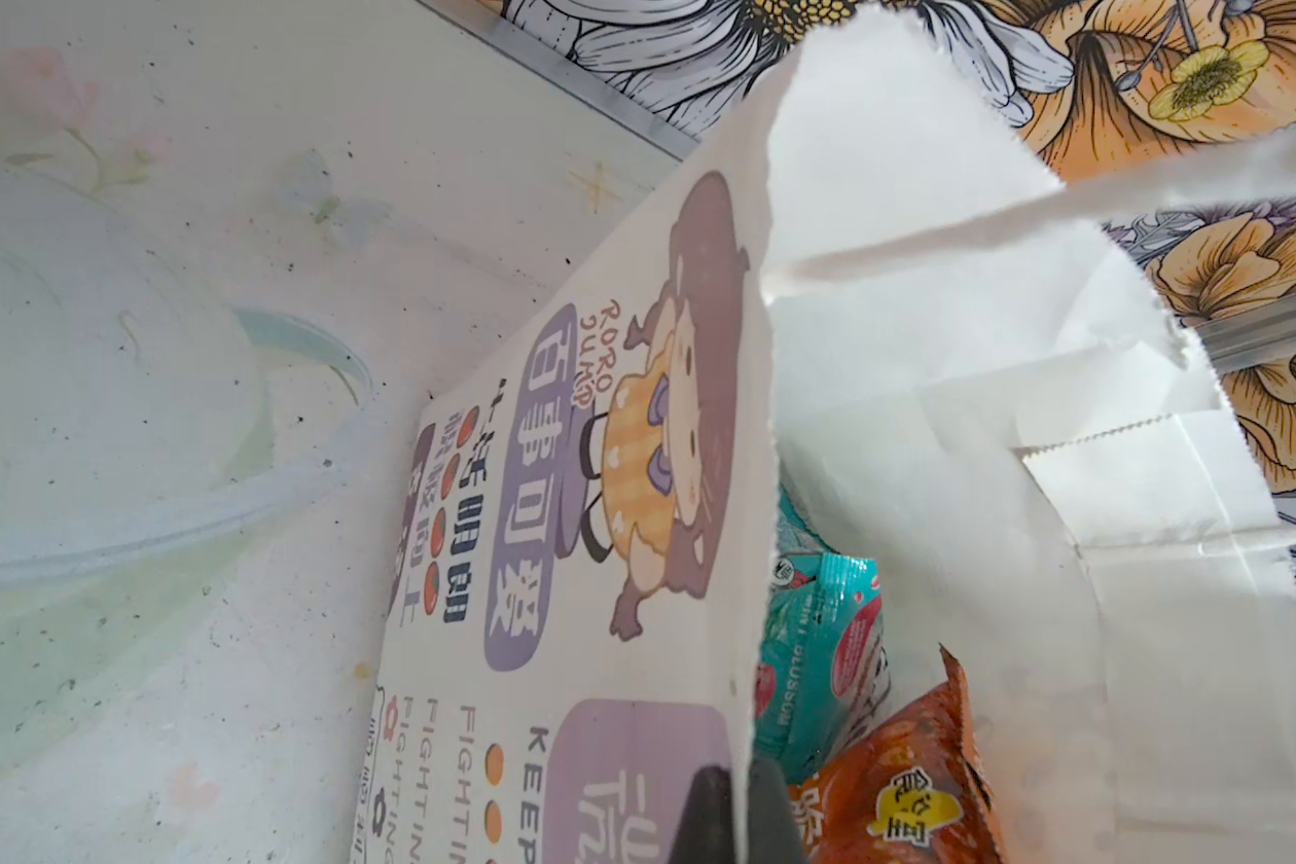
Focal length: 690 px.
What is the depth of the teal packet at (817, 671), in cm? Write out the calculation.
Physical size ≈ 7.1 cm
Edges: (803, 781), (833, 551)
Size in pixels = √((833 - 803)² + (781 - 551)²) = 232 px
Depth = focal length × physical size / size in pixels = 690 × 7.1 / 232 = 21.1 cm
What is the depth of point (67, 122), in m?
0.256
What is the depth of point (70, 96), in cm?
25.8
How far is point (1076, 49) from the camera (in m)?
0.427
